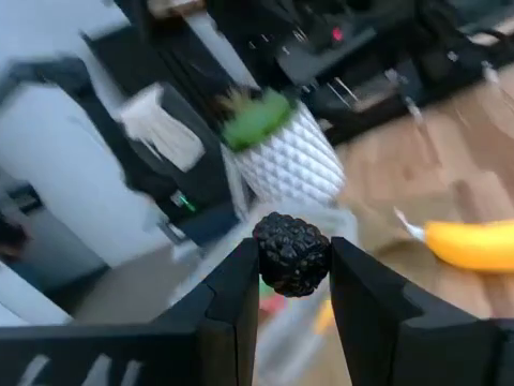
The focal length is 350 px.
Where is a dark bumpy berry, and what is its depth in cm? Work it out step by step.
Location: (292, 241)
Edge pixels: (259, 223), (318, 282)
Span in pixels = sqrt((318 - 259)^2 + (282 - 223)^2) = 83 px
Real span ≈ 2.6 cm
Depth = focal length * real span / span in pixels = 350 * 2.6 / 83 = 11.0 cm
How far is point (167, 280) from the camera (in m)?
2.643
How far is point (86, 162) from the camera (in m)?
2.858
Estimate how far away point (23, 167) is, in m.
2.957
